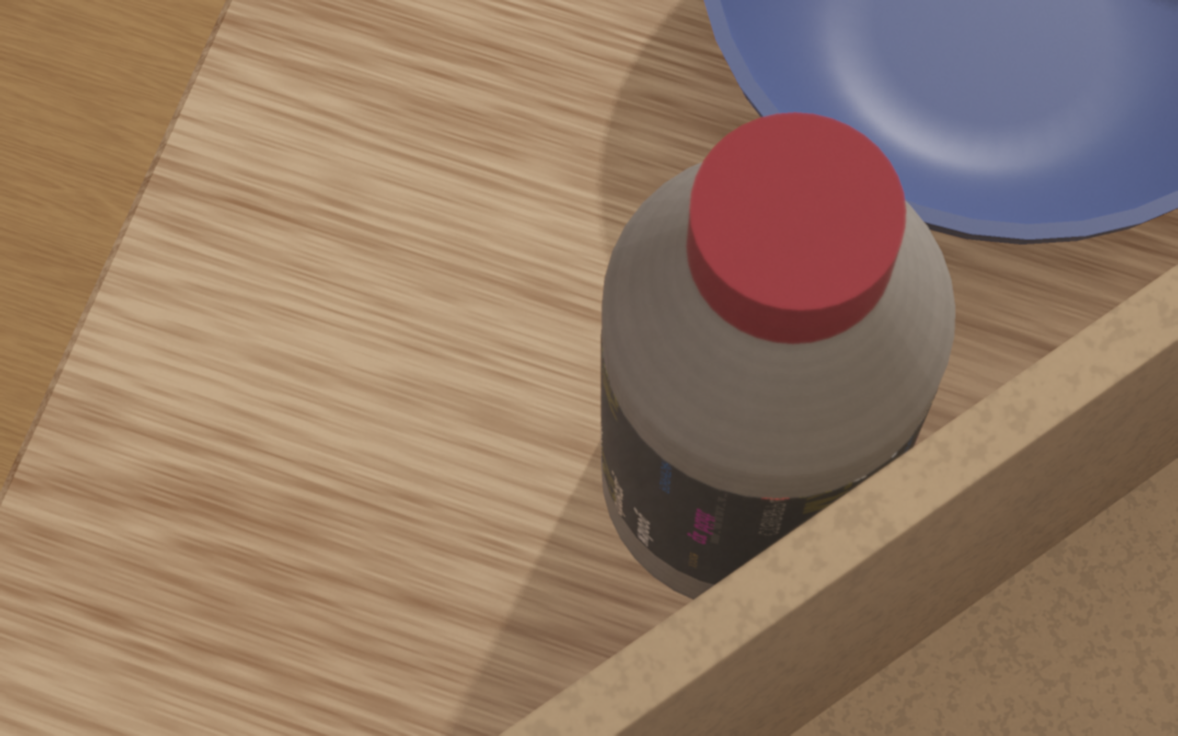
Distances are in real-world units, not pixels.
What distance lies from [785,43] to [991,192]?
50 mm

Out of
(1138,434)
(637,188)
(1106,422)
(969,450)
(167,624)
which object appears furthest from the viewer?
(637,188)

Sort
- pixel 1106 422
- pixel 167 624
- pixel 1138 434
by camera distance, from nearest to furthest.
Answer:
pixel 1106 422
pixel 1138 434
pixel 167 624

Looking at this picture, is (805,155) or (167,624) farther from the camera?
(167,624)

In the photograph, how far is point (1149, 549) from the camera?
0.410m

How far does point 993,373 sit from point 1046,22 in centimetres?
7.5

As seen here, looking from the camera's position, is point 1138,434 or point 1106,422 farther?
point 1138,434

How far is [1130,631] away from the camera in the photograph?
40.5 centimetres

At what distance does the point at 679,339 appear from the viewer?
0.326m

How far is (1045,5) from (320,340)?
0.160 metres

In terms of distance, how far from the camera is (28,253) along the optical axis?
1292mm

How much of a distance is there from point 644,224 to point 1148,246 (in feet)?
0.452

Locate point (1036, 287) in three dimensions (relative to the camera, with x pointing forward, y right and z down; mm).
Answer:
(432, 87, -16)

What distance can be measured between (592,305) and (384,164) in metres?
0.051

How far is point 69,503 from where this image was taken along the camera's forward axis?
0.417m

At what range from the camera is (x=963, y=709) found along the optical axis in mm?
400

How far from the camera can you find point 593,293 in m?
0.432

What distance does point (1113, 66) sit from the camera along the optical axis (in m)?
0.444

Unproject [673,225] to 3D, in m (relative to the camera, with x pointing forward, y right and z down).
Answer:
(0.330, 0.012, -0.021)

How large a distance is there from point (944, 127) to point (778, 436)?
0.132 metres

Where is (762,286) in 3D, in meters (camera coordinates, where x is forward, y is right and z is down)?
(0.304, 0.024, -0.011)

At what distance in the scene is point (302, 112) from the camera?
17.54 inches
